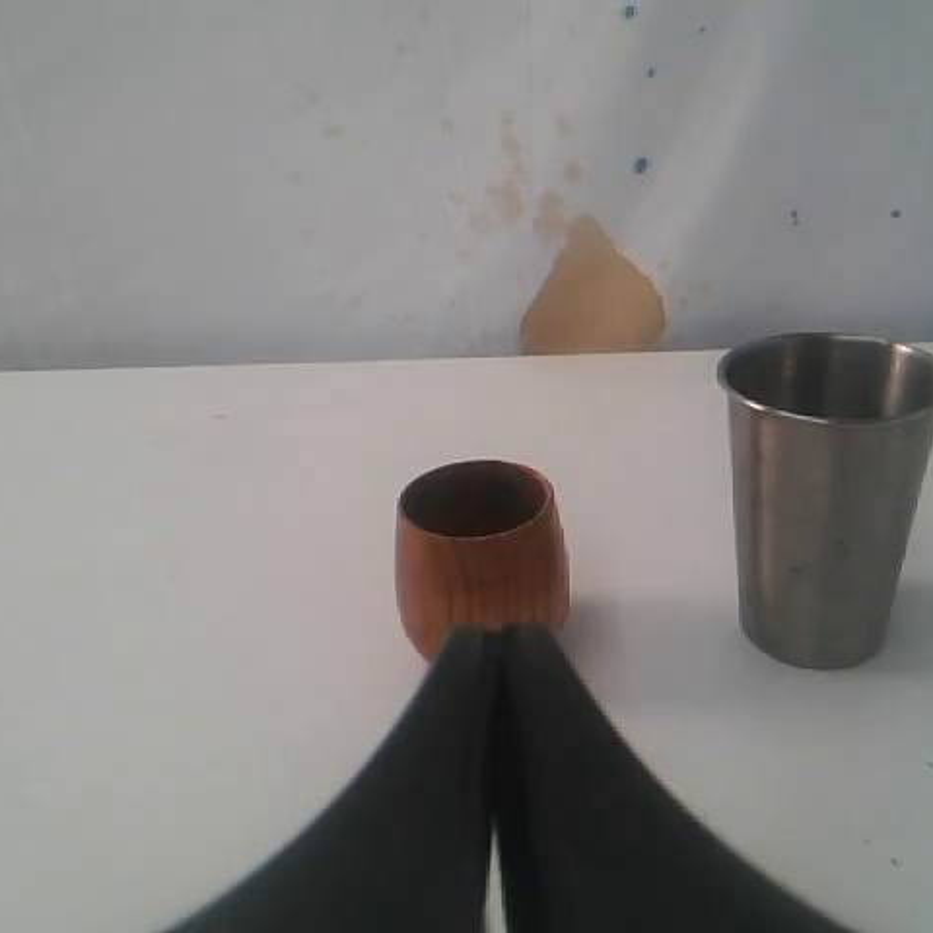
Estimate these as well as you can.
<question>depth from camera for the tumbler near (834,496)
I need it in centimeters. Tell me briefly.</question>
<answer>The depth of the tumbler near (834,496) is 35.7 cm.</answer>
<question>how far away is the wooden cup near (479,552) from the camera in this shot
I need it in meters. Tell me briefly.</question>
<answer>The wooden cup near (479,552) is at a depth of 0.383 m.</answer>
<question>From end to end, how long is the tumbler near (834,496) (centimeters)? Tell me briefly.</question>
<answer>Physically, the tumbler near (834,496) is about 14.3 cm in length.</answer>
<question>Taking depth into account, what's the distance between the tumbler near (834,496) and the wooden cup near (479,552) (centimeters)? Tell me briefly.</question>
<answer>distance from the tumbler near (834,496) to the wooden cup near (479,552) is roughly 13.7 cm</answer>
